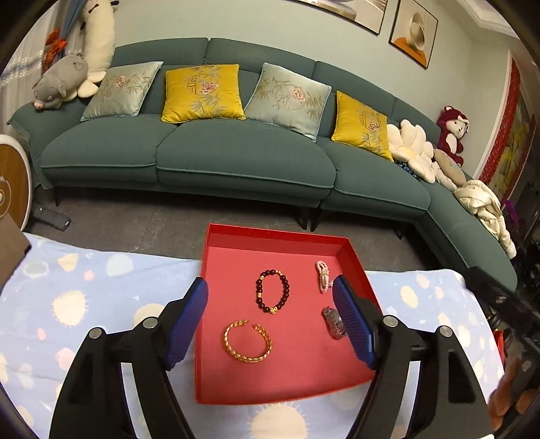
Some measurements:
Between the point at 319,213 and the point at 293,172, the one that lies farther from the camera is the point at 319,213.
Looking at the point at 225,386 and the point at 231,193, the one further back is the point at 231,193.
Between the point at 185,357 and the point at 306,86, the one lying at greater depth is the point at 306,86.
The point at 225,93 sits 88.5 cm from the camera.
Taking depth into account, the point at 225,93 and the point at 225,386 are 111.9 cm apart.
